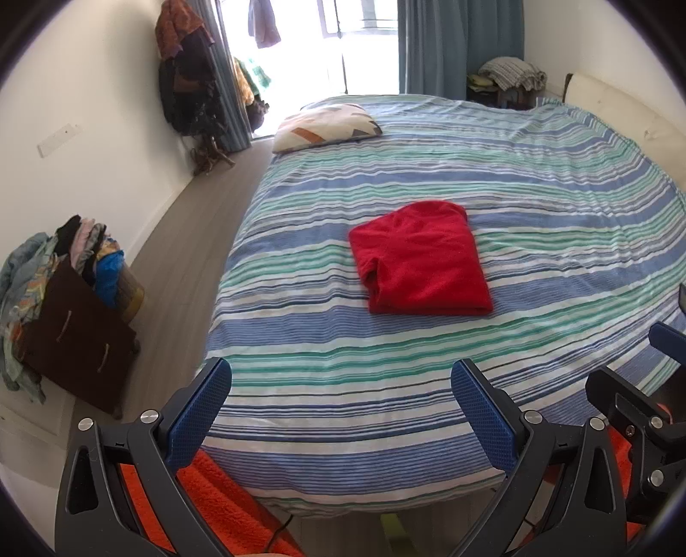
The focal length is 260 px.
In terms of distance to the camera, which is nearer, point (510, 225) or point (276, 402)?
point (276, 402)

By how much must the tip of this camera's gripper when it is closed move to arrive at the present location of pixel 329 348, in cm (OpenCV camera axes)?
(-1.3, 5.0, 20.9)

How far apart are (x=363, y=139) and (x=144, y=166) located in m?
1.647

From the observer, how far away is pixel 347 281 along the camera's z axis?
16.36 inches

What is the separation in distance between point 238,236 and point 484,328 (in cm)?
52.9

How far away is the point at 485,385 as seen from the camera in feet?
0.265

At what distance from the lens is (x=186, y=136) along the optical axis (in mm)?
1819

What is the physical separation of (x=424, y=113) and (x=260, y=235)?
1.043 metres

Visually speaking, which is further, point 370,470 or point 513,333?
point 513,333

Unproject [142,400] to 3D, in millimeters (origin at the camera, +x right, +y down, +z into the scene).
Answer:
(-775, 462, 751)

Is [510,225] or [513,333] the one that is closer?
[513,333]

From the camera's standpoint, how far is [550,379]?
0.828ft

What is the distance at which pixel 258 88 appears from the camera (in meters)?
2.186

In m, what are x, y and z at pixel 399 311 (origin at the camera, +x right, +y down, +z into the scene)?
(0.084, 0.038, 0.357)

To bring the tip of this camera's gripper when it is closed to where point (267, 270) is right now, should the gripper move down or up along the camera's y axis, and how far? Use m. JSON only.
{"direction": "up", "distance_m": 0.059}

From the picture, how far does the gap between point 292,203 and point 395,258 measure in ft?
0.998

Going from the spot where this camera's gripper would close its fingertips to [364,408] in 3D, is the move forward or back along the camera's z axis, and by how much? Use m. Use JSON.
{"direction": "forward", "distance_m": 0.149}

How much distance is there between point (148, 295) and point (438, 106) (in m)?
1.845

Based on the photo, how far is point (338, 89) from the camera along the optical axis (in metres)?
2.151

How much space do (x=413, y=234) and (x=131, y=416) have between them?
1165 millimetres

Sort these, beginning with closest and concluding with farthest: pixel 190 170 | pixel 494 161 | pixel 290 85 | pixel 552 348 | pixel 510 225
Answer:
pixel 552 348 → pixel 510 225 → pixel 494 161 → pixel 190 170 → pixel 290 85

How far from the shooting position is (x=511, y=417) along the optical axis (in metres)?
0.062

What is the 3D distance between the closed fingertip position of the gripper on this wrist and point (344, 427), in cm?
18.6

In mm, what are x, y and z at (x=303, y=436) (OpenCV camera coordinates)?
(-40, 172, 261)

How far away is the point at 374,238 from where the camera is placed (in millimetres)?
432

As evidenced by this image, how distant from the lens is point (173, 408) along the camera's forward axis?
0.218 feet

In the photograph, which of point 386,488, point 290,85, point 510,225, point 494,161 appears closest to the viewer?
point 386,488
